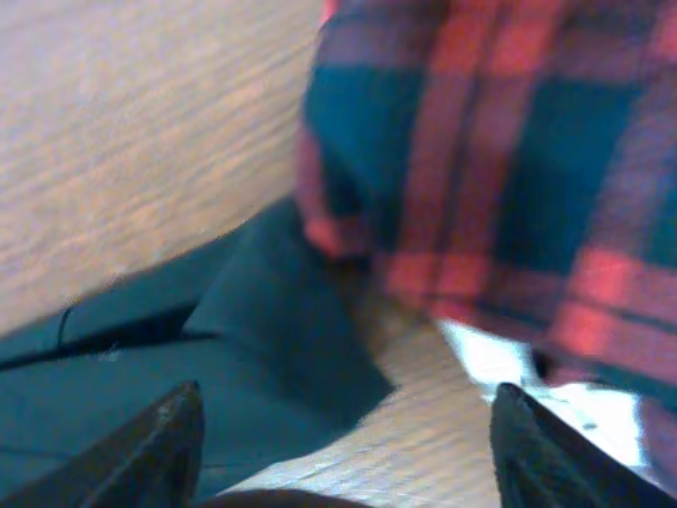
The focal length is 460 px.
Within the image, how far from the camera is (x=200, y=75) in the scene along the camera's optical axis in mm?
200

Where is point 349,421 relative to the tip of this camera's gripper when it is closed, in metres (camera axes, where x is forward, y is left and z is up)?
(0.062, -0.002, -0.023)

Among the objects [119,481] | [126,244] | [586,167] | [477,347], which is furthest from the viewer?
[126,244]

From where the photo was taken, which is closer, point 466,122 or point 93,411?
point 466,122

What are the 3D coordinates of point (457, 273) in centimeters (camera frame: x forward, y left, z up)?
(13.2, -3.5, -0.5)

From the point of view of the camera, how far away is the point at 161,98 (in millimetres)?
200

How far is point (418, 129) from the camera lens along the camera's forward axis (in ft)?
0.40

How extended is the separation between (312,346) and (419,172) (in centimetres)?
7.2

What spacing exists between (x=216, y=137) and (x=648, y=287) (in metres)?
0.16

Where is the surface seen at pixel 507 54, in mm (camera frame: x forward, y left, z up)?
(113, -42, 50)

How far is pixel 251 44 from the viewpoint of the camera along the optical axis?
200mm

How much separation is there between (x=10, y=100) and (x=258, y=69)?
0.384 feet

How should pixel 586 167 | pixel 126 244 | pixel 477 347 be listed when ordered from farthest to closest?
pixel 126 244 → pixel 477 347 → pixel 586 167

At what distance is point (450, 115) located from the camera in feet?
0.39

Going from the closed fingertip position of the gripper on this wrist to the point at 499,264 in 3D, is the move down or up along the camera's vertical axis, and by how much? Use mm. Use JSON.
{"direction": "up", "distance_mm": 31}

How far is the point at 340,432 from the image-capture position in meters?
0.16

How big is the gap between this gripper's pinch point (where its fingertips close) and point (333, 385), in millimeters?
65

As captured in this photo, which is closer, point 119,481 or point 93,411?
point 119,481

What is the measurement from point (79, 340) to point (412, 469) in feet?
0.43

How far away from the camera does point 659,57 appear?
0.10 metres

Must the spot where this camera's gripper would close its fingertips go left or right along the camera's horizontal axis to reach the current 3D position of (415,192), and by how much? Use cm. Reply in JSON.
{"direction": "right", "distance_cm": 2.0}

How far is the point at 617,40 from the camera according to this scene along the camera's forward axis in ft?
0.34

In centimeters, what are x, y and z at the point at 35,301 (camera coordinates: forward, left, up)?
(18.7, 12.3, -1.9)

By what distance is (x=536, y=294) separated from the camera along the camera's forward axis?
4.80 inches

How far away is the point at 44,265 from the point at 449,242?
0.17m

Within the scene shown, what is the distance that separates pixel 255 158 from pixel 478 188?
99 millimetres
